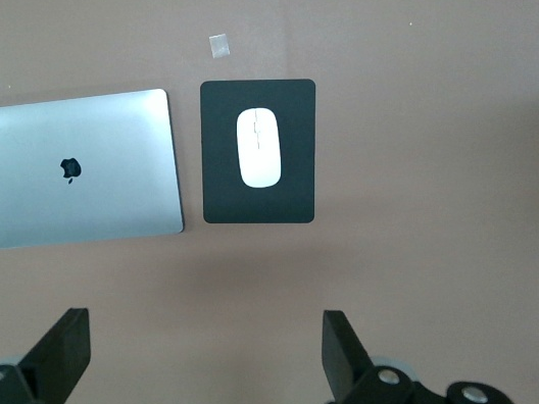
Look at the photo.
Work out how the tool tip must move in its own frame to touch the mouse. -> right: 4.5 centimetres; up: 8.5 centimetres; forward: 40.7 centimetres
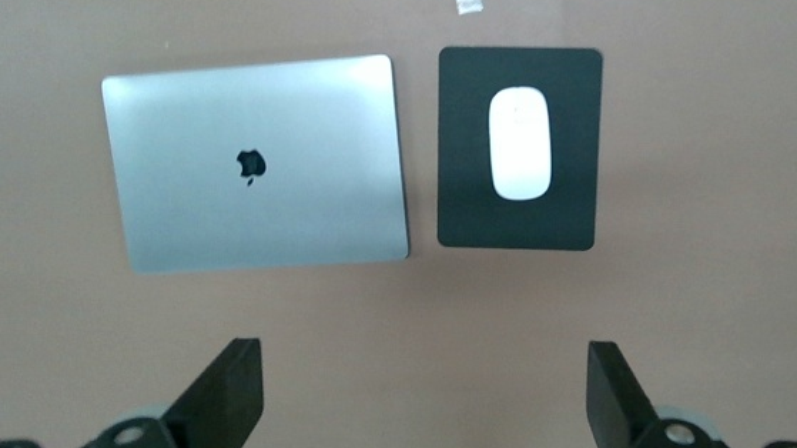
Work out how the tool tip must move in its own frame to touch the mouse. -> right: 6.7 centimetres; up: 5.9 centimetres; forward: 39.5 centimetres
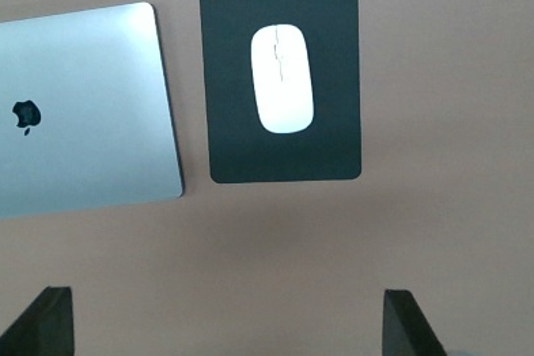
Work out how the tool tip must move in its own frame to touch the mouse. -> right: 2.8 centimetres; up: 7.3 centimetres; forward: 39.0 centimetres
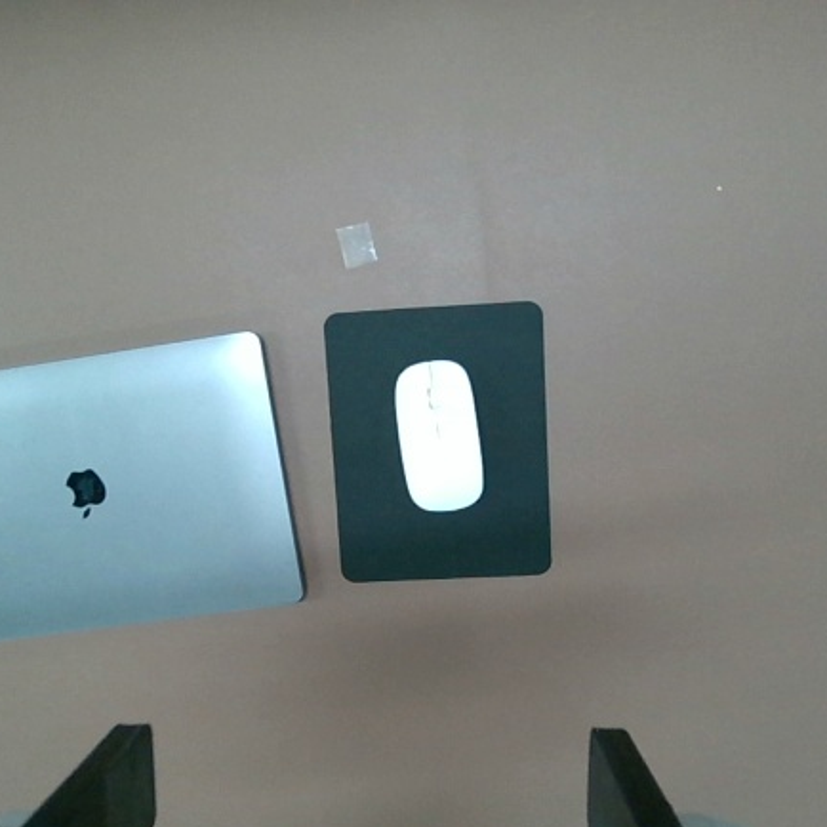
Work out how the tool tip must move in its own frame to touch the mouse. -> right: 2.3 centimetres; up: 6.9 centimetres; forward: 39.5 centimetres
